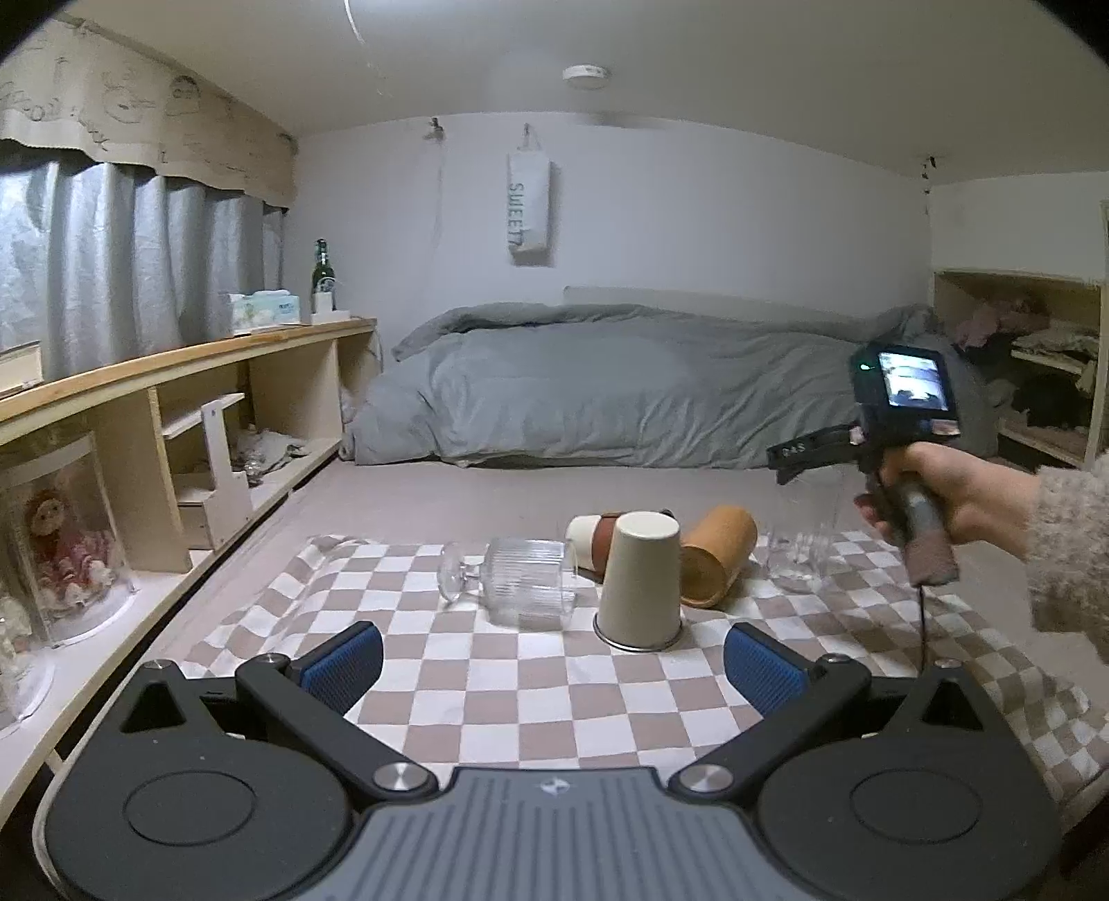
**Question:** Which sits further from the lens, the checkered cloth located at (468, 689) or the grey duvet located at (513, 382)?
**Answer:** The grey duvet.

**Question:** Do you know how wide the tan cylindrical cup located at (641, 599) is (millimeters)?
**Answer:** 63 mm.

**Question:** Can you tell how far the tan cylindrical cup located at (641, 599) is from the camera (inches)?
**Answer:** 16.5 in.

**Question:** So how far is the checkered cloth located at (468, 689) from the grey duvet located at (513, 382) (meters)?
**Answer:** 0.856 m.

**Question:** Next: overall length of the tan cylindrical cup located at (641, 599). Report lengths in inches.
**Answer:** 4.7 in.

